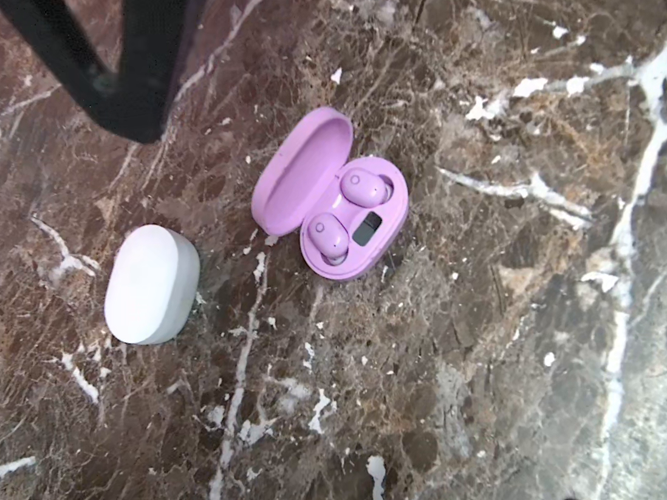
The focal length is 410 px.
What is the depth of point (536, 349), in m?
0.180
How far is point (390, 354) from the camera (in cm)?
19.7
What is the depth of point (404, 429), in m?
0.191
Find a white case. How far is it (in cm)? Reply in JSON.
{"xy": [151, 285], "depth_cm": 21.1}
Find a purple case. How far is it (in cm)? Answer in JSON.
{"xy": [334, 209], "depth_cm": 19.7}
